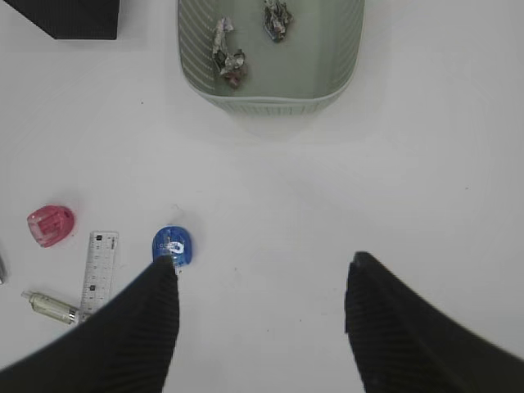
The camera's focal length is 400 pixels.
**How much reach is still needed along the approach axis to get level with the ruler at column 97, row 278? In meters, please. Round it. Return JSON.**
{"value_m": 0.24}

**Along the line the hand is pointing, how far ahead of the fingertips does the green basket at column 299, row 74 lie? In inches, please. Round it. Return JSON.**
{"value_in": 13}

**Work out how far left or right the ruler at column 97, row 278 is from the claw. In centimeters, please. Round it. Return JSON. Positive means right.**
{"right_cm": -16}

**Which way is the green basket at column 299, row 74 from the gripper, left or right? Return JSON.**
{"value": "right"}

